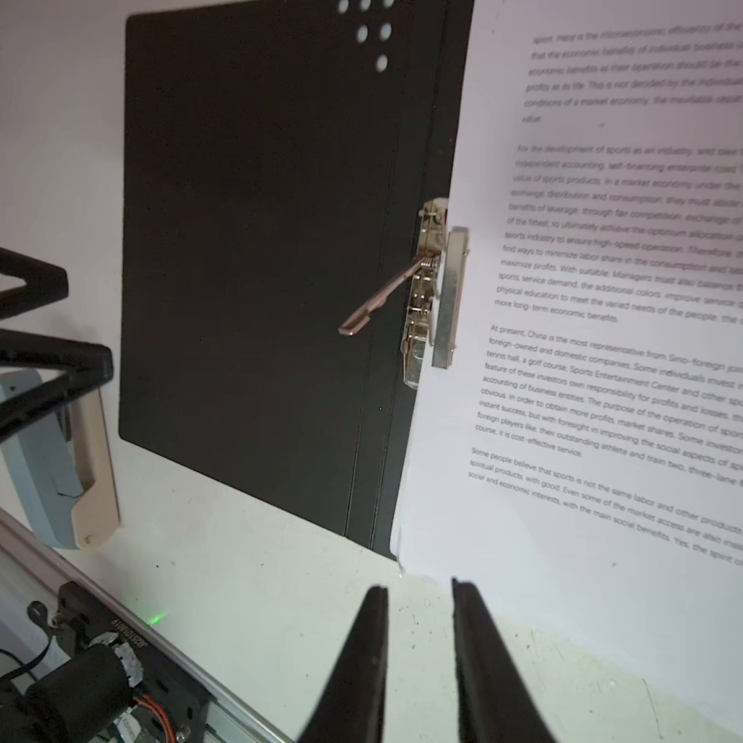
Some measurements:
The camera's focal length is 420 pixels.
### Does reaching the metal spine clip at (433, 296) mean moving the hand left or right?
Right

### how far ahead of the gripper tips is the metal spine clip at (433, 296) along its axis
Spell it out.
Sixteen centimetres

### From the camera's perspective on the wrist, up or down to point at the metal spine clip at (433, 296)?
Up

